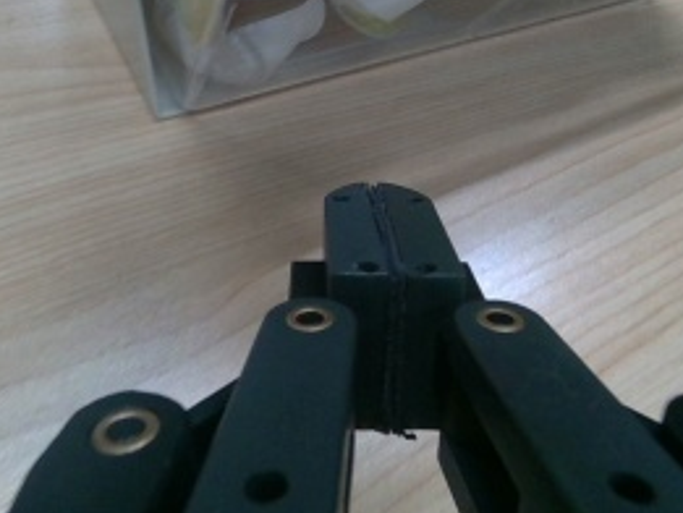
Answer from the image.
what depth is pixel 385,357 at
Reply in plain English.
Along the camera's viewing axis, pixel 385,357 is 0.090 m out.
I need to know: is pixel 438,249 over 0.2 m from the camera?
No
the depth at pixel 642,338? Reply in plain English.
The photo places pixel 642,338 at a depth of 0.178 m.
Is pixel 92,35 nearer to the point the photo was taken from than pixel 252,242?
No
